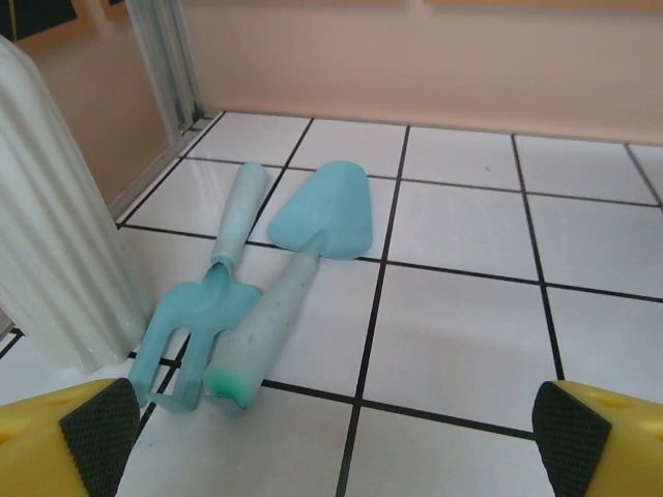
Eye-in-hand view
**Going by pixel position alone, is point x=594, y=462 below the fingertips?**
Yes.

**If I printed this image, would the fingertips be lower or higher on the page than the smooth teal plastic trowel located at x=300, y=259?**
Lower.

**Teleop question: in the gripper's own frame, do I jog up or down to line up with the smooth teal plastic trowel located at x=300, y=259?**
Down.

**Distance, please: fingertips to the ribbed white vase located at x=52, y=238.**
13.5 centimeters.

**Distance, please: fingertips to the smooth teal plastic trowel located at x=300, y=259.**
16.6 centimeters.

